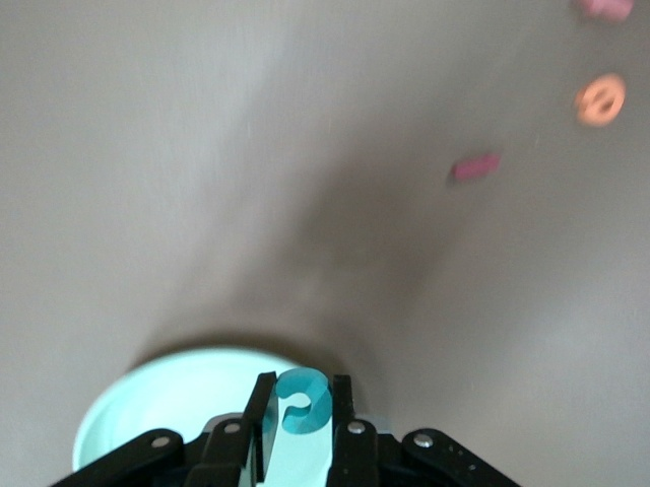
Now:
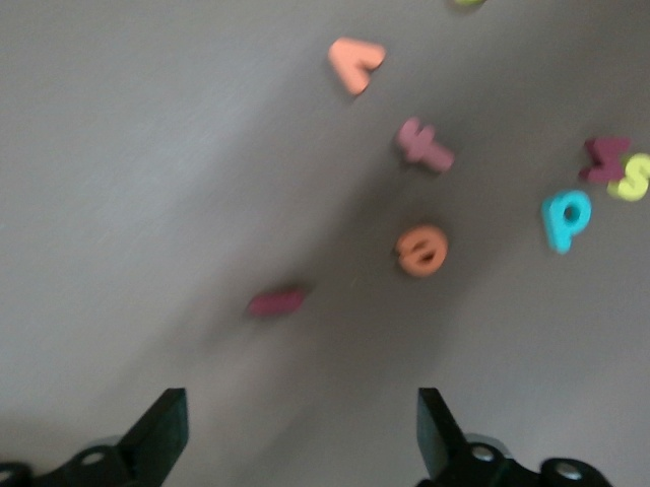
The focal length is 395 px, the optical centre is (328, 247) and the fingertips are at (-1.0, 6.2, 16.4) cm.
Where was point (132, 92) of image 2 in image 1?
out of view
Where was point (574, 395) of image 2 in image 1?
out of view
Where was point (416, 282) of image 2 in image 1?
[597, 132]
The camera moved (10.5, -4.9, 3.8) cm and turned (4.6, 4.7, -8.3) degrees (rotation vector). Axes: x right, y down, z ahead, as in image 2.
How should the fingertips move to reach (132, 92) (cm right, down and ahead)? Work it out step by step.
In image 1: out of view, so can't triangulate
Depth by eye ≈ 18.7 cm
Right of the camera = (x - centre x) * depth / focal length = (132 - 328) * 18.7 / 395 = -9.3 cm
Down from the camera = (y - centre y) * depth / focal length = (92 - 247) * 18.7 / 395 = -7.3 cm
From the fingertips = (right, down, depth) - fingertips = (-9.3, -7.3, 18.7) - (-1.0, 6.2, 16.4) = (-8.3, -13.5, 2.3) cm
Between the fingers? no
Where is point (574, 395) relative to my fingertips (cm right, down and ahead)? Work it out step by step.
In image 1: out of view, so can't triangulate
Depth by eye ≈ 25.8 cm
Right of the camera ≈ 16.3 cm
Down from the camera ≈ 9.8 cm
From the fingertips = (right, down, depth) - fingertips = (16.3, 9.8, 25.8) - (-1.0, 6.2, 16.4) = (17.3, 3.6, 9.4) cm
Between the fingers? no
